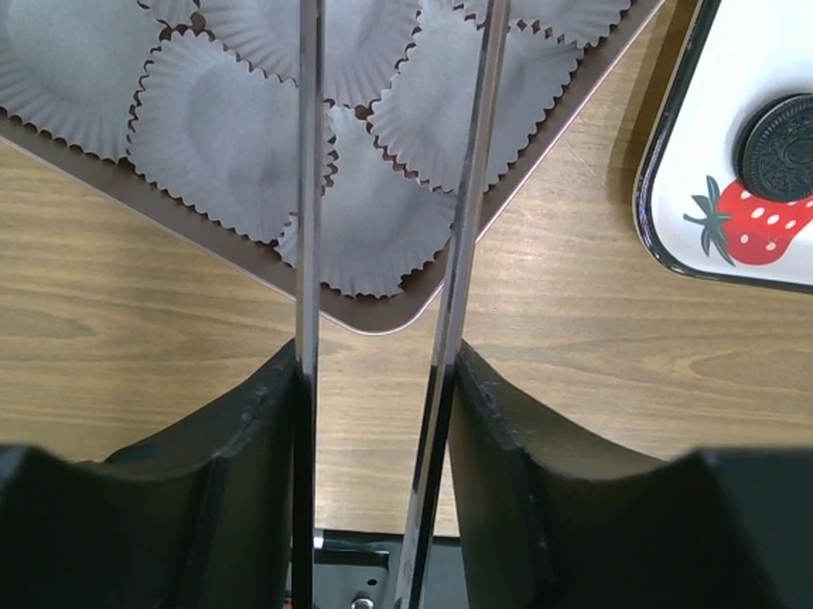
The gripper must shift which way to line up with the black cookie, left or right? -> right
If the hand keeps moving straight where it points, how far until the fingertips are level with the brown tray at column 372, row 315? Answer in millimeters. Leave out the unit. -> 48
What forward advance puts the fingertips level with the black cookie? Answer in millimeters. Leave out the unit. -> 110
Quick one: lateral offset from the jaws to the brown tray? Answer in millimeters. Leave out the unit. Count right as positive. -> -2
